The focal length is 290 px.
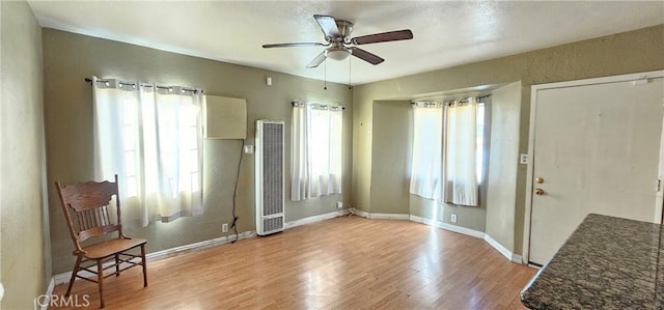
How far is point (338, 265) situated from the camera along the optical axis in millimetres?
3195

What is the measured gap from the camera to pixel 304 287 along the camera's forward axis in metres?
2.72

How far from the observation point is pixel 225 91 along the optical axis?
3.78 metres

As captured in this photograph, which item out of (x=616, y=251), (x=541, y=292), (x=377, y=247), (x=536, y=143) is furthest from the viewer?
(x=377, y=247)

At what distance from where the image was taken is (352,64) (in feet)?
12.6

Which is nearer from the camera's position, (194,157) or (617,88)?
(617,88)

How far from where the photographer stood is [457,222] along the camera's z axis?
4.44 m

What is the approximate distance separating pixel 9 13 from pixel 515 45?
3901mm

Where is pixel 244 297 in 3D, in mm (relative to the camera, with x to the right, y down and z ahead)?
(-759, 1231, 2551)

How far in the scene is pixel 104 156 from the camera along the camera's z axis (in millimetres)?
2848

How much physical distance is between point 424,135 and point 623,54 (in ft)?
8.05

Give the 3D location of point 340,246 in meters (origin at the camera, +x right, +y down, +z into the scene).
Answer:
(0.11, 1.18, 3.80)

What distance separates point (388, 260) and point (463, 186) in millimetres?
1776

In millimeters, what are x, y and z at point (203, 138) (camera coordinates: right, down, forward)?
(-1566, -203, 3600)

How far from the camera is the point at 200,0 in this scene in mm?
2072

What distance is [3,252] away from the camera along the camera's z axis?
58.3 inches

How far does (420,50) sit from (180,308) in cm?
332

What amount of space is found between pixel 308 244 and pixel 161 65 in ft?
8.97

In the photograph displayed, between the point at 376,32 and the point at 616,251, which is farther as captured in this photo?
the point at 376,32

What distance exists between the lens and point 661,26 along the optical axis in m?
2.39

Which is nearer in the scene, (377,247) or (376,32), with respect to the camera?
(376,32)

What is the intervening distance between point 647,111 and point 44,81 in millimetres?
5208

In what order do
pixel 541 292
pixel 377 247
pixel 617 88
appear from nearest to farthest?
pixel 541 292 → pixel 617 88 → pixel 377 247
